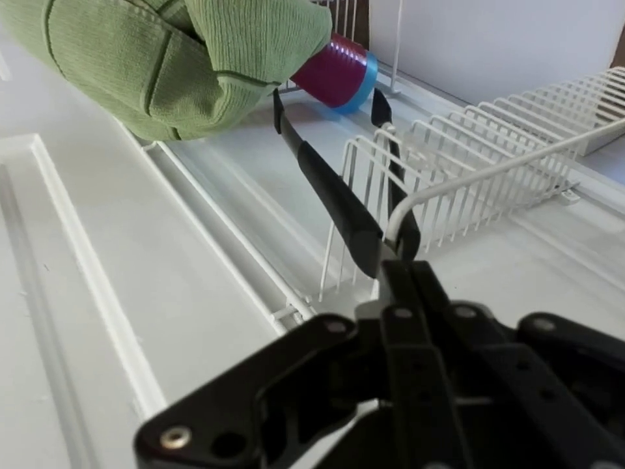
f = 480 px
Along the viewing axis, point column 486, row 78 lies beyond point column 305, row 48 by 766 mm.
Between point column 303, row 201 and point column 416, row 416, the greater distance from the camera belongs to point column 303, row 201.
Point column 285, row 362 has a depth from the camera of 105 mm.
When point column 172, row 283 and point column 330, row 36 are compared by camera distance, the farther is point column 330, row 36.
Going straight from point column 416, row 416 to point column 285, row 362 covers 34 mm.
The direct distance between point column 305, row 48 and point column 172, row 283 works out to 240 mm.
